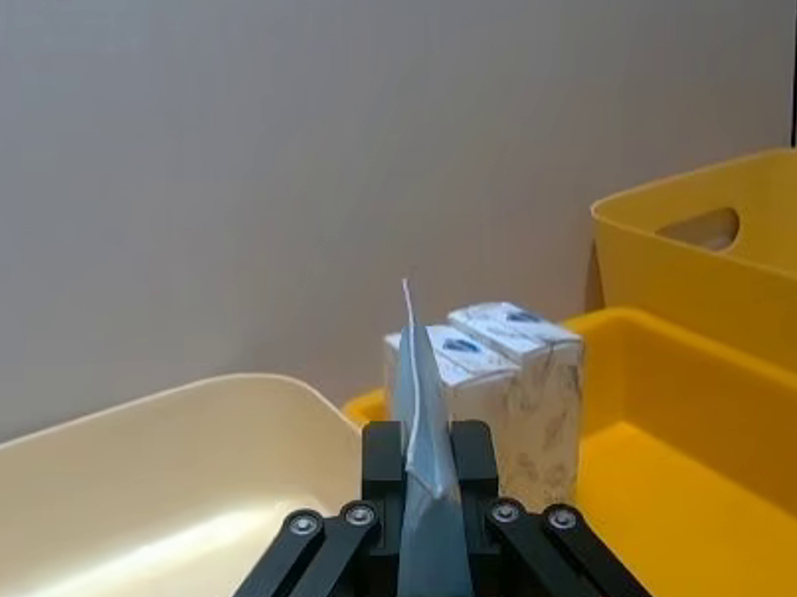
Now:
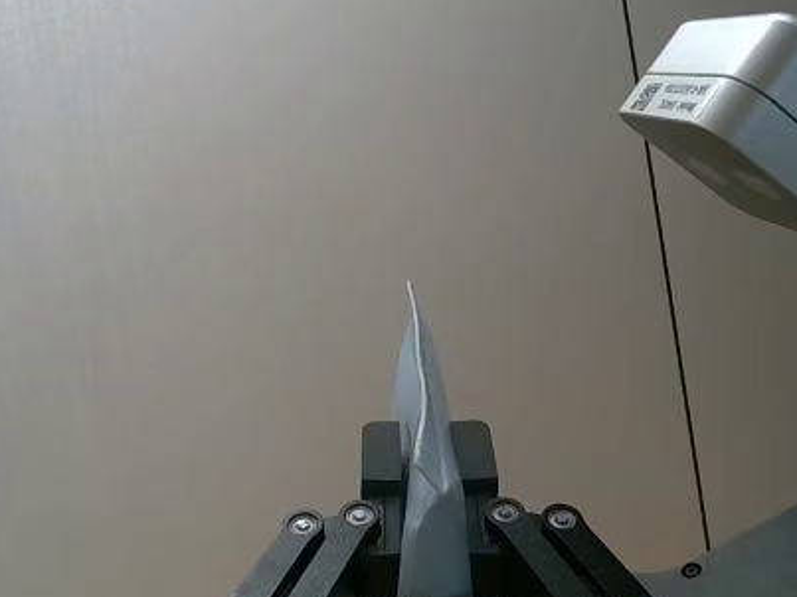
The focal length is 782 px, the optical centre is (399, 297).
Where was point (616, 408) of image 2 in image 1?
out of view
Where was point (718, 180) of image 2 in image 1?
moved
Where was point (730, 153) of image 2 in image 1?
moved
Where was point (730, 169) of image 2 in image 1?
moved
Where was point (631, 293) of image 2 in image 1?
out of view
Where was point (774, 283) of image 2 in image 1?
out of view
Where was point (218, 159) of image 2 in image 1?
out of view
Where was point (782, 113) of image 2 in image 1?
out of view
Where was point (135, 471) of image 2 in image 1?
out of view
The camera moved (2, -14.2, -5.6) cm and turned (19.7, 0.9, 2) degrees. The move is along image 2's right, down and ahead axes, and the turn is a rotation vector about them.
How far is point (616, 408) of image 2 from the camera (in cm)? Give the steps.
Match in image 1: out of view, so can't triangulate
Depth by eye: about 56.7 cm
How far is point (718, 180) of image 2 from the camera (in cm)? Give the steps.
Match in image 1: it moved, so can't triangulate
Depth by eye: about 15.6 cm
